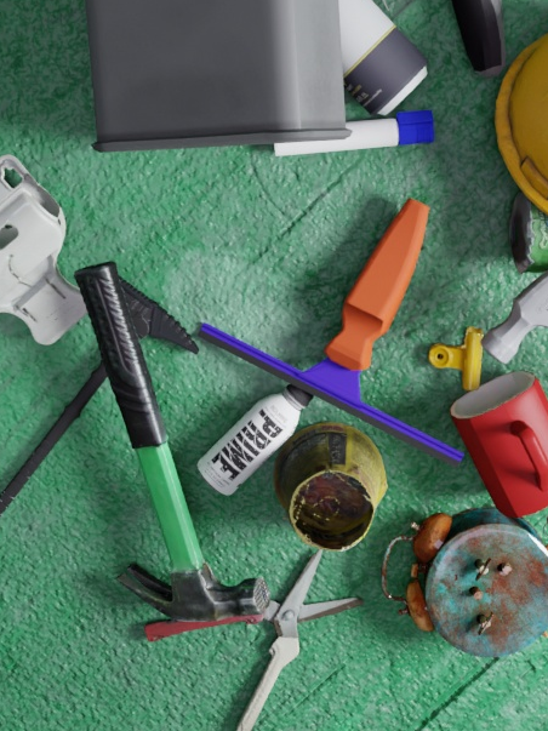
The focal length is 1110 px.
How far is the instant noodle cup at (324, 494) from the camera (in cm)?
93.7
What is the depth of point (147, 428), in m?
0.918
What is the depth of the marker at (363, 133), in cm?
93.2
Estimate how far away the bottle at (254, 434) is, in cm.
96.0
